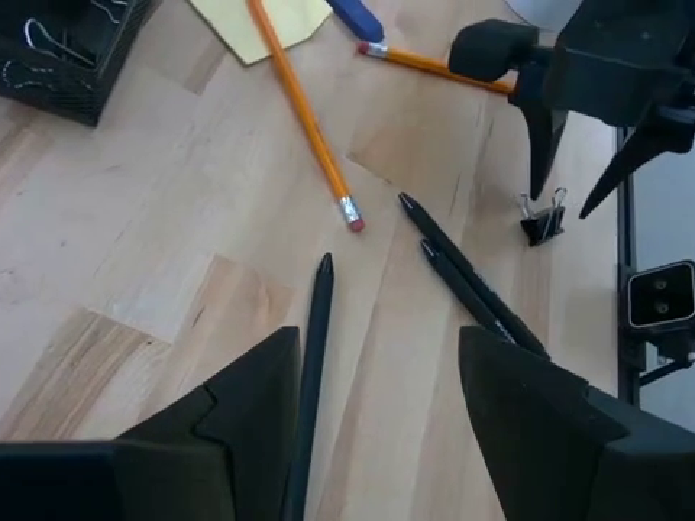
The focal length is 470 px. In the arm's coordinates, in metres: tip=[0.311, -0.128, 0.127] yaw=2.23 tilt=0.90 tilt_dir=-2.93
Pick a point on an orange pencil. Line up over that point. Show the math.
Orange pencil: pixel (278, 55)
Where the gripper would land: (231, 409)
Gap right in the image ≈ 0.004 m
Gap up in the image ≈ 0.203 m
Image right, in the arm's axes = (cos(yaw), sin(yaw)) = (cos(2.23), sin(2.23)) = (-0.612, 0.790)
Image up, in the arm's axes = (-sin(yaw), cos(yaw)) = (-0.790, -0.612)
Move = gap right · image right + gap up · image up = 0.004 · (-0.612, 0.790) + 0.203 · (-0.790, -0.612) = (-0.163, -0.121) m
Target = tip + move = (0.311, -0.128) + (-0.163, -0.121) = (0.148, -0.249) m
Distance to move = √((-0.163)² + (-0.121)²) = 0.203 m
Lined up before moving (within 0.02 m)? 0.203 ≥ 0.02, so no
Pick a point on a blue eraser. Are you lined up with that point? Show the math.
Blue eraser: pixel (365, 22)
Where the gripper would land: (231, 409)
Gap right in the image ≈ 0.061 m
Gap up in the image ≈ 0.256 m
Image right, in the arm's axes = (cos(yaw), sin(yaw)) = (cos(2.23), sin(2.23)) = (-0.612, 0.790)
Image up, in the arm's axes = (-sin(yaw), cos(yaw)) = (-0.790, -0.612)
Move = gap right · image right + gap up · image up = 0.061 · (-0.612, 0.790) + 0.256 · (-0.790, -0.612) = (-0.240, -0.108) m
Target = tip + move = (0.311, -0.128) + (-0.240, -0.108) = (0.071, -0.236) m
Distance to move = √((-0.240)² + (-0.108)²) = 0.263 m
Lined up (within 0.02 m)? 0.263 ≥ 0.02, so no
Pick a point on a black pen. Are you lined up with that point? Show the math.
Black pen: pixel (513, 326)
Where the gripper would land: (231, 409)
Gap right in the image ≈ 0.161 m
Gap up in the image ≈ 0.056 m
Image right, in the arm's axes = (cos(yaw), sin(yaw)) = (cos(2.23), sin(2.23)) = (-0.612, 0.790)
Image up, in the arm's axes = (-sin(yaw), cos(yaw)) = (-0.790, -0.612)
Move = gap right · image right + gap up · image up = 0.161 · (-0.612, 0.790) + 0.056 · (-0.790, -0.612) = (-0.143, 0.093) m
Target = tip + move = (0.311, -0.128) + (-0.143, 0.093) = (0.168, -0.035) m
Distance to move = √((-0.143)² + 0.093²) = 0.171 m
Lined up (within 0.02 m)? 0.171 ≥ 0.02, so no
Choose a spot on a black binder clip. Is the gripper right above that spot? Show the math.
Black binder clip: pixel (542, 225)
Where the gripper would land: (231, 409)
Gap right in the image ≈ 0.198 m
Gap up in the image ≈ 0.133 m
Image right, in the arm's axes = (cos(yaw), sin(yaw)) = (cos(2.23), sin(2.23)) = (-0.612, 0.790)
Image up, in the arm's axes = (-sin(yaw), cos(yaw)) = (-0.790, -0.612)
Move = gap right · image right + gap up · image up = 0.198 · (-0.612, 0.790) + 0.133 · (-0.790, -0.612) = (-0.226, 0.075) m
Target = tip + move = (0.311, -0.128) + (-0.226, 0.075) = (0.085, -0.053) m
Distance to move = √((-0.226)² + 0.075²) = 0.238 m
Lined up (within 0.02 m)? 0.238 ≥ 0.02, so no
